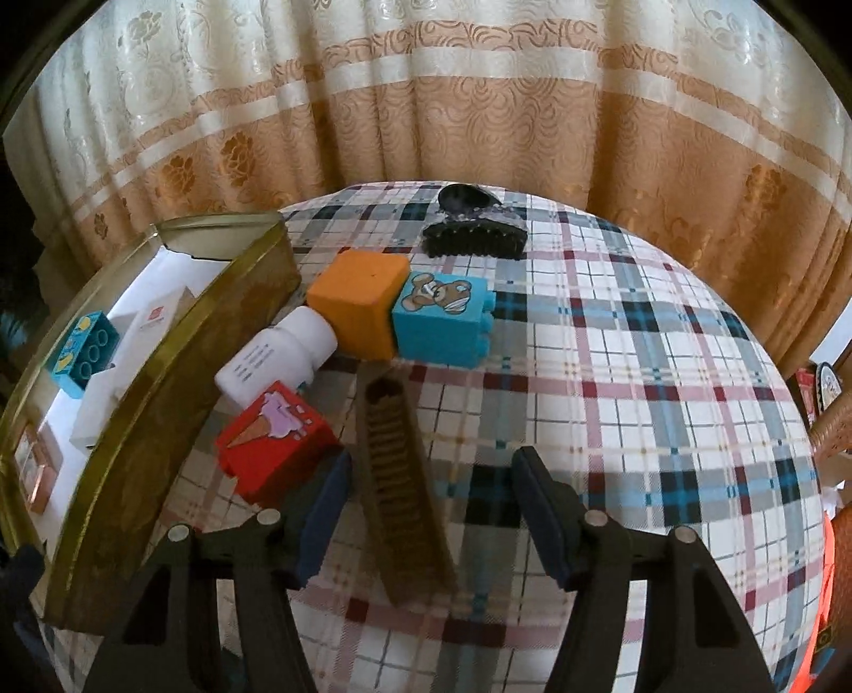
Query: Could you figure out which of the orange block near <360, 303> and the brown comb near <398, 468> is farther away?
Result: orange block
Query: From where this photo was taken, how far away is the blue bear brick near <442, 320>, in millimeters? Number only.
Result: 135
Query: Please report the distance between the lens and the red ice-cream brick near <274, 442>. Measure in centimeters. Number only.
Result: 10.2
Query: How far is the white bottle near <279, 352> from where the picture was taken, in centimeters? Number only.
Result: 12.7
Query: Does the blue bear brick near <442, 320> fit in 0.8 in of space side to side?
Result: no
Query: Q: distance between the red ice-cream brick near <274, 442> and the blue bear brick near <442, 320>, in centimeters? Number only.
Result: 8.2
